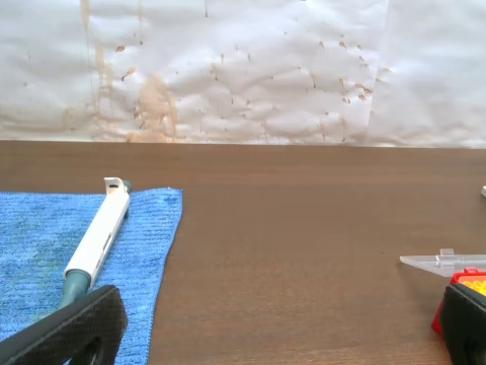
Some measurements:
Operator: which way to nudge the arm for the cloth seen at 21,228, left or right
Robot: left
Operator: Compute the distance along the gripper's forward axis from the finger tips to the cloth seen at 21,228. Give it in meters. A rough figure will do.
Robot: 0.22
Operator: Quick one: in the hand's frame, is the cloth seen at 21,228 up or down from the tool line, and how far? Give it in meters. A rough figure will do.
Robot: down by 0.14
